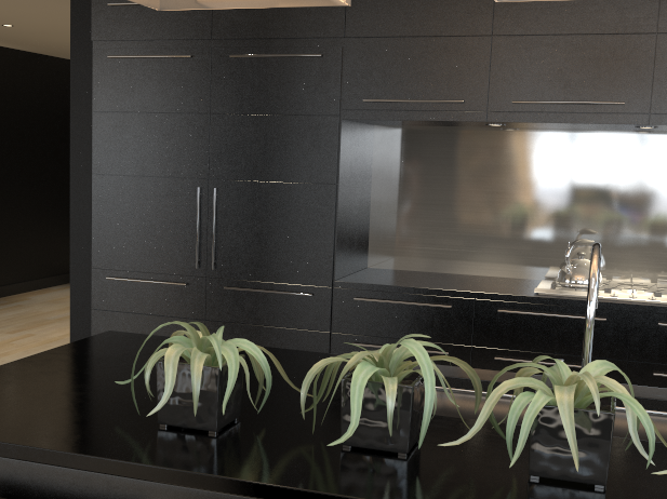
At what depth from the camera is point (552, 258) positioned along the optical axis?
527 centimetres

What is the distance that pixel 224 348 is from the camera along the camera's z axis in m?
2.01

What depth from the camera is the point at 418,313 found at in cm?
479

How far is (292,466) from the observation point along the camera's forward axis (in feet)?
5.98

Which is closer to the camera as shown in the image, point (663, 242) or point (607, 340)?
point (607, 340)

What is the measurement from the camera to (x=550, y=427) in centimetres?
180

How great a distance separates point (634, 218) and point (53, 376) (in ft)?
11.7

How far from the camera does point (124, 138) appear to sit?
5.17 m

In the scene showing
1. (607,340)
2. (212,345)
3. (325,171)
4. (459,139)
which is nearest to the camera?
(212,345)

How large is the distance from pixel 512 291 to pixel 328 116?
1.27 m

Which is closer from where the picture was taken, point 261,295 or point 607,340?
point 607,340

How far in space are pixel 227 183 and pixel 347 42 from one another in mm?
946

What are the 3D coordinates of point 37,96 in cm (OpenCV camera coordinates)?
(-341, -176, 1085)

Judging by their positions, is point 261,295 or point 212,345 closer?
point 212,345

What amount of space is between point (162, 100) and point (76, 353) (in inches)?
103

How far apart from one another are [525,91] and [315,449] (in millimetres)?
3017

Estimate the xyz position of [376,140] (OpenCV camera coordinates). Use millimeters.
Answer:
(241, -615, 5491)

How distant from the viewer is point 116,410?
215 centimetres

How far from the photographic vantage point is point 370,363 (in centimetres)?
195

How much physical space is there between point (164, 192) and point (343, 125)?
41.0 inches

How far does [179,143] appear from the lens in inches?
200

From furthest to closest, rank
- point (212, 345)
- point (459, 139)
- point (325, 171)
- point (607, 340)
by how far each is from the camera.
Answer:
point (459, 139) > point (325, 171) > point (607, 340) > point (212, 345)

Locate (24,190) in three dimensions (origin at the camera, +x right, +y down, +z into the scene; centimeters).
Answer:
(-352, -67, 1070)
